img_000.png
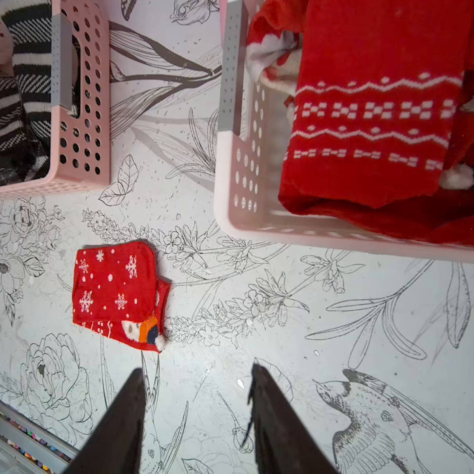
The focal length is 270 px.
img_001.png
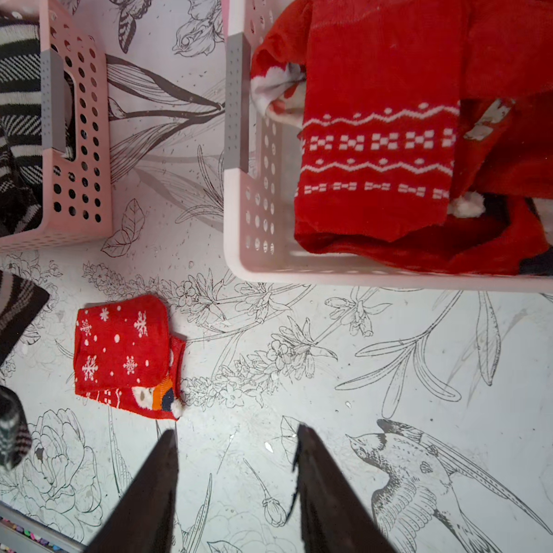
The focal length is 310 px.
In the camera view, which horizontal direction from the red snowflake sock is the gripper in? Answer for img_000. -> Right
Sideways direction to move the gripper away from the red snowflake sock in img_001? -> Right
